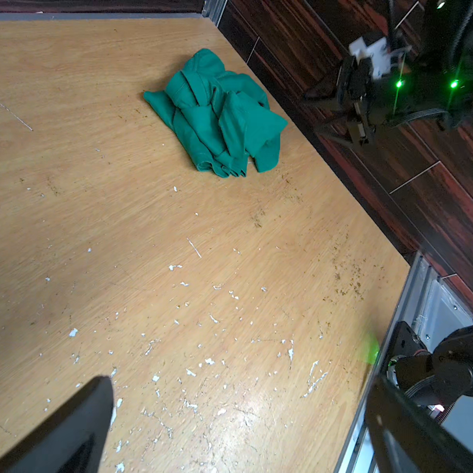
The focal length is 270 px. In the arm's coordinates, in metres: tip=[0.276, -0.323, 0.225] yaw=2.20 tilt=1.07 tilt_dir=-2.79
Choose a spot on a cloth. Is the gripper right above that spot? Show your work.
Cloth: pixel (213, 105)
Going straight down, the gripper lands at: (128, 402)
Offset right in the picture ≈ 0.051 m
Offset up in the picture ≈ 0.384 m
Picture right, in the arm's axes = (cos(yaw), sin(yaw)) = (cos(2.20), sin(2.20)) = (-0.589, 0.808)
Picture up, in the arm's axes = (-sin(yaw), cos(yaw)) = (-0.808, -0.589)
Move = offset right * picture right + offset up * picture up = 0.051 * (-0.589, 0.808) + 0.384 * (-0.808, -0.589) = (-0.340, -0.185) m
Goal = tip + move = (0.276, -0.323) + (-0.340, -0.185) = (-0.064, -0.508) m
Distance to move = sqrt((-0.340)^2 + (-0.185)^2) = 0.387 m
Lined up (within 0.02 m)? 0.387 >= 0.02, so no
